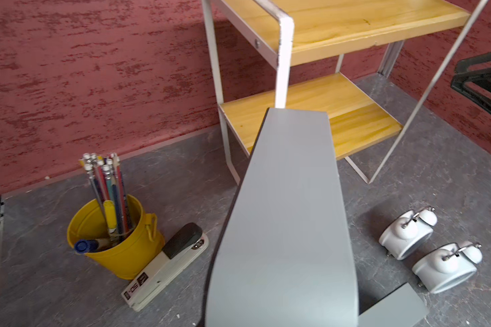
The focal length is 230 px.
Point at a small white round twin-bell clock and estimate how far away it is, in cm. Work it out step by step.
Location: (409, 231)
Opposite edges: (387, 250), (434, 208)
Apparent size = √((434 − 387)² + (250 − 208)²) = 63 px
Real size ≈ 10.7 cm
Distance from the camera = focal length × real size / apparent size = 230 × 10.7 / 63 = 39.1 cm
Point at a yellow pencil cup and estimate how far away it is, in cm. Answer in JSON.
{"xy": [124, 259], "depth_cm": 33.6}
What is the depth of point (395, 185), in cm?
55.7
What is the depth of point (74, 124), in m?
0.468
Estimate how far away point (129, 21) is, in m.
0.400
